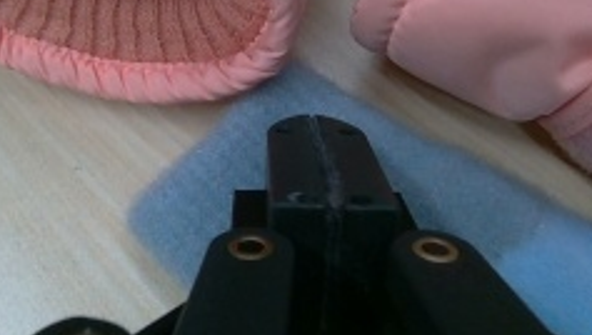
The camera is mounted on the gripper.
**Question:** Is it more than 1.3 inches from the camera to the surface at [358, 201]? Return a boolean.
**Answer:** true

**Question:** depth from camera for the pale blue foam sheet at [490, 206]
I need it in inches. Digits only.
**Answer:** 3.9

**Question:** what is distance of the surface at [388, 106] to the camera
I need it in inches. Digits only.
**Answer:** 5.3

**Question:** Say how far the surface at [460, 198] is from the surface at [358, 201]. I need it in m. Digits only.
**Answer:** 0.029

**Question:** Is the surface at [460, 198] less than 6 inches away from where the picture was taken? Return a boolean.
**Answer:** true

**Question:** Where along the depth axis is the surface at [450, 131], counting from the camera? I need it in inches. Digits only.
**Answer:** 5.2

